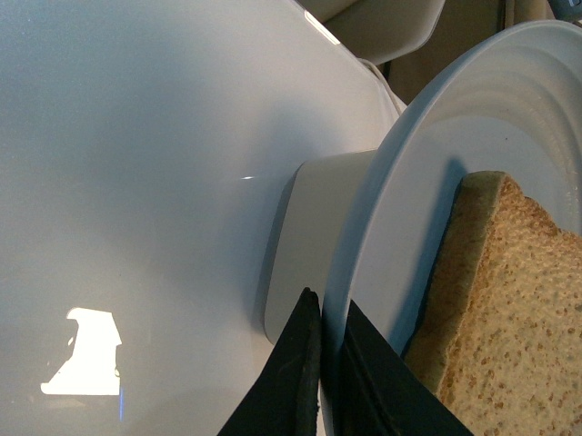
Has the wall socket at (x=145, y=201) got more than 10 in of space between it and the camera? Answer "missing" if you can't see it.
missing
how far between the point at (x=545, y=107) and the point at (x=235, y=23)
15.0 in.
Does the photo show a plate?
Yep.
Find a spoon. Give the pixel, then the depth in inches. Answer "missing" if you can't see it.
missing
